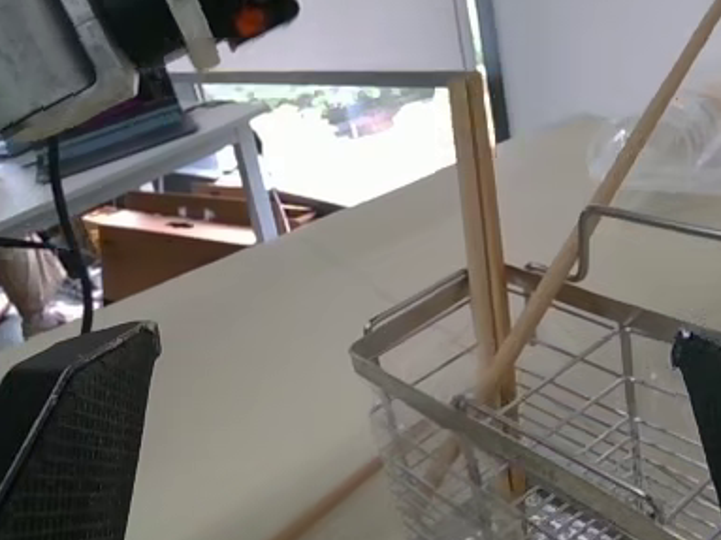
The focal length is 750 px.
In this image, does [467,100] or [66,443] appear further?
[467,100]

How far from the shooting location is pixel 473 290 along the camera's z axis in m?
0.32

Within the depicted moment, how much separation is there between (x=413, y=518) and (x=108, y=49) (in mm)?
233

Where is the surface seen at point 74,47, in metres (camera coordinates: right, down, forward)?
(-0.104, -0.081, 0.266)

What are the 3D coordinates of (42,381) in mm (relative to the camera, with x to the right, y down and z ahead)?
(-31, 11, 70)

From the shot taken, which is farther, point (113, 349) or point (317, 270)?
point (317, 270)

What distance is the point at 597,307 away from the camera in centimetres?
29.1

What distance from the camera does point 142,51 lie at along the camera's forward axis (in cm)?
27.9

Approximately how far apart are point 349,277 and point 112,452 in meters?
0.61

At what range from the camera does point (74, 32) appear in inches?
10.44

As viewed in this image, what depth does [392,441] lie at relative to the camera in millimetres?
306

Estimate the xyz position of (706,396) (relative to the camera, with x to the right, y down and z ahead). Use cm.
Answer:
(4.4, 1.6, 9.7)

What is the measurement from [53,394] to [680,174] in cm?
66.0

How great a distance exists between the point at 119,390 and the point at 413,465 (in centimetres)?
24.1

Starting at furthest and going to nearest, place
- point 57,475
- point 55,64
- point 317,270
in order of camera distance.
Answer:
point 317,270 > point 55,64 > point 57,475

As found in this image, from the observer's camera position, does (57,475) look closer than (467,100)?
Yes

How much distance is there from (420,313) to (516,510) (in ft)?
0.28

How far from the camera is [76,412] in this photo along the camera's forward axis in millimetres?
70

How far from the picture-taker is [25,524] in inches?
2.34

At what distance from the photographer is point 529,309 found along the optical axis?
0.29m

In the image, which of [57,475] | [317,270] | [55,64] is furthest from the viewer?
[317,270]

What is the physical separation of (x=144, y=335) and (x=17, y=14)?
0.695ft

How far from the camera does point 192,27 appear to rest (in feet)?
0.89
